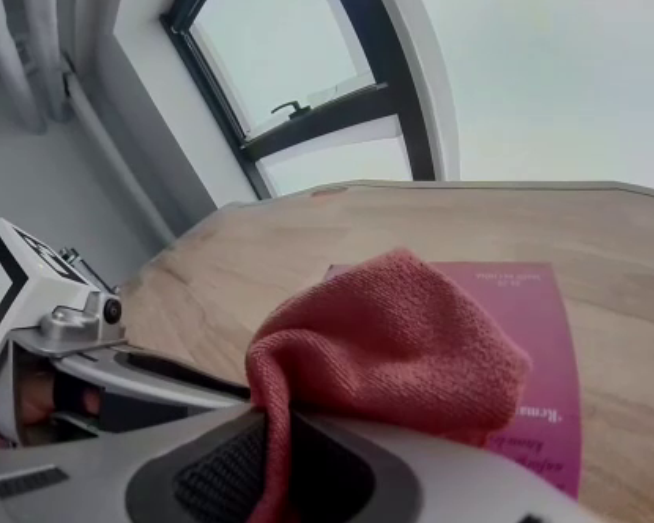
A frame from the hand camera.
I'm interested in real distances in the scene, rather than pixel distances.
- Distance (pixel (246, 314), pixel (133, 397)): 23.2 cm
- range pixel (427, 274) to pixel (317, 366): 6.2 cm
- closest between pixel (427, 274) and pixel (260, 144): Pixel (427, 274)
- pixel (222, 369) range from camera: 23.5 cm
